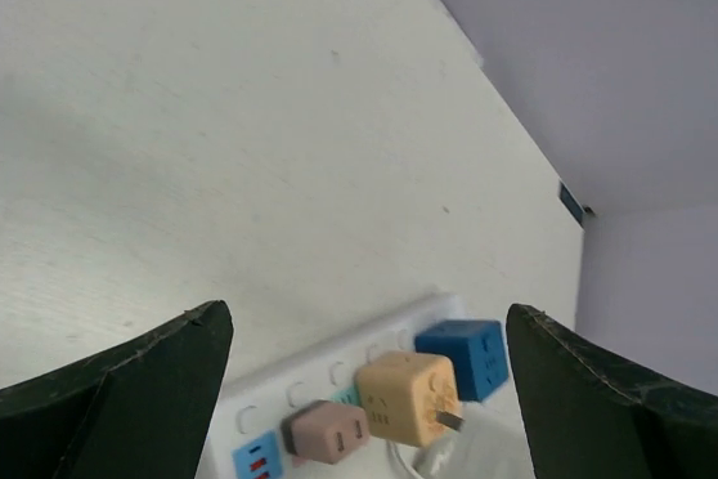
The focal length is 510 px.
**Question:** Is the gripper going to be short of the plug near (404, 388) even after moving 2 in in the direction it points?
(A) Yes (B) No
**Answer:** (A) Yes

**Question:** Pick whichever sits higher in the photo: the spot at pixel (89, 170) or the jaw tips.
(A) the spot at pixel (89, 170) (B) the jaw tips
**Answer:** (A) the spot at pixel (89, 170)

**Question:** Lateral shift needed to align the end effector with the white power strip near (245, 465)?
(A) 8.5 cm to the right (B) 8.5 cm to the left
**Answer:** (B) 8.5 cm to the left

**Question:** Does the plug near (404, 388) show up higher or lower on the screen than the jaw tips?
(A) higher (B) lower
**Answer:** (B) lower

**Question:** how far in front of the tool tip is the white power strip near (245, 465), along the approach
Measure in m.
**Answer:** 0.020 m

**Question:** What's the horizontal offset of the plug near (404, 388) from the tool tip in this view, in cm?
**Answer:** 1.9 cm to the right

